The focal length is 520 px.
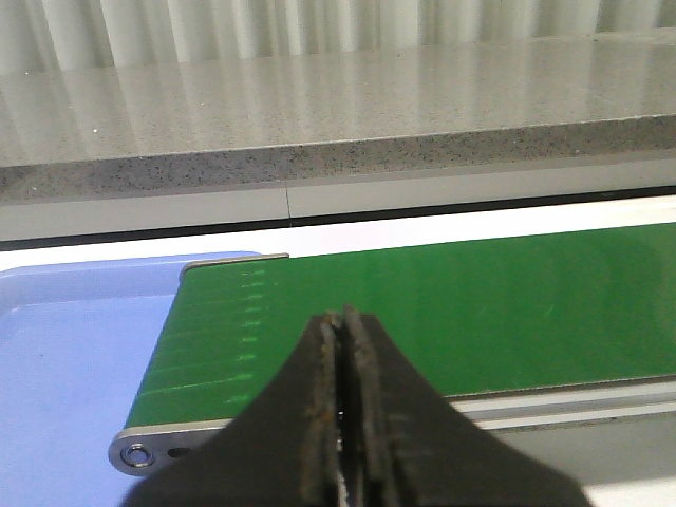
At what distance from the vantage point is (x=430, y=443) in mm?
66

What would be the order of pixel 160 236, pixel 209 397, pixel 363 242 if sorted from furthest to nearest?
pixel 160 236, pixel 363 242, pixel 209 397

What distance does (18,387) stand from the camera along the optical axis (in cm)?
36.7

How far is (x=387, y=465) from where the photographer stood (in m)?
0.065

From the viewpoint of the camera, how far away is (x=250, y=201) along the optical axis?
564 millimetres

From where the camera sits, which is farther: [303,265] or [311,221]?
[311,221]

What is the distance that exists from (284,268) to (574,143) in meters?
0.359

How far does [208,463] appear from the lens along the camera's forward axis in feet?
0.201

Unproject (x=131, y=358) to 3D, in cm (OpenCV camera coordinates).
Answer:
(-15.4, 9.6, 38.8)

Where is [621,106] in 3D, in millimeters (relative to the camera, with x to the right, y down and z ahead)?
(310, -136, 573)

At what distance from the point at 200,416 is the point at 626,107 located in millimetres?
543

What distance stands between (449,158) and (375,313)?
28.3cm

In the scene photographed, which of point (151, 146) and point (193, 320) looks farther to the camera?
point (151, 146)

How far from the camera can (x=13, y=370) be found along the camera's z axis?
38.3 centimetres

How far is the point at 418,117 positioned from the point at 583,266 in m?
0.297

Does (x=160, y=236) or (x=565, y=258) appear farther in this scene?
(x=160, y=236)

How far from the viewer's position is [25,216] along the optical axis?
21.79 inches

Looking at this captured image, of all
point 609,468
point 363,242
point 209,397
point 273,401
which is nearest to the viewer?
point 273,401

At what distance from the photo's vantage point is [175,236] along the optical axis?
57.9 cm

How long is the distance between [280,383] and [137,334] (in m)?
0.367

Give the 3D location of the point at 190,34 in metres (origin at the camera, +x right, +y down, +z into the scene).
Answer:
(-0.285, -0.376, 1.002)

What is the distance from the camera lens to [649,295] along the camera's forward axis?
1.015 ft

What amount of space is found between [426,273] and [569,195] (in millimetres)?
322
